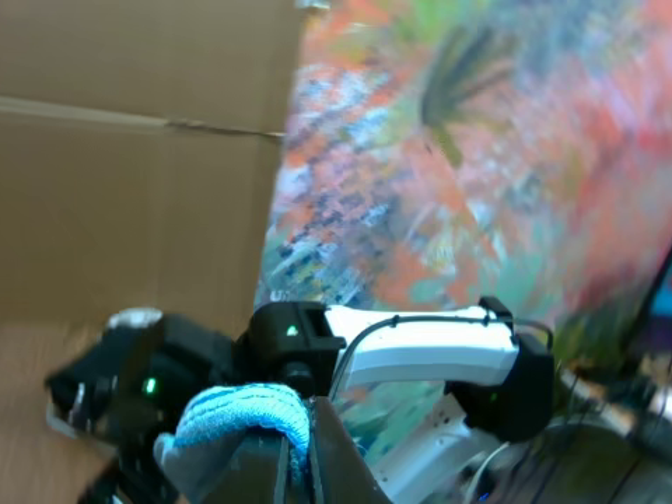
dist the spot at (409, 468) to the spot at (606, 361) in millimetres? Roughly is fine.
Around 1424 mm.
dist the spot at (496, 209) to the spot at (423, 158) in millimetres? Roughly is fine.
Around 268 mm.
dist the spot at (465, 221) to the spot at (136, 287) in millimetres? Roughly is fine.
Around 791 mm.
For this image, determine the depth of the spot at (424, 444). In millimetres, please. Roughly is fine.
Around 509 mm.
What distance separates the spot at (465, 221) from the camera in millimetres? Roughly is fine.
Around 1167 mm.
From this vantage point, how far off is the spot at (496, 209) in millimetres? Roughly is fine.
Around 1180 mm.
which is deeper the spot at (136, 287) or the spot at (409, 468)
The spot at (136, 287).
